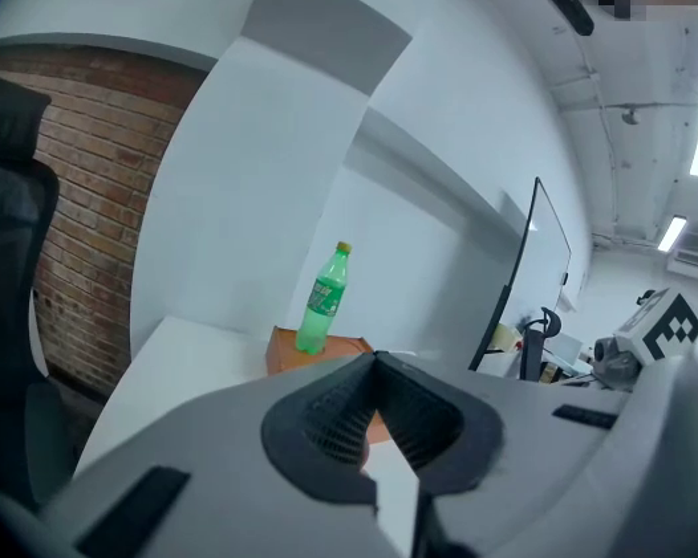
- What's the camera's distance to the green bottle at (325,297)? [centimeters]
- It's 37.9 cm away.
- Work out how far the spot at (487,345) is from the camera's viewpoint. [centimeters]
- It's about 75.6 cm away.
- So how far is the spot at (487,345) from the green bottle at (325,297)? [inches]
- I'd say 31.5 in.
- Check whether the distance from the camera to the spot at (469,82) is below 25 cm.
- no
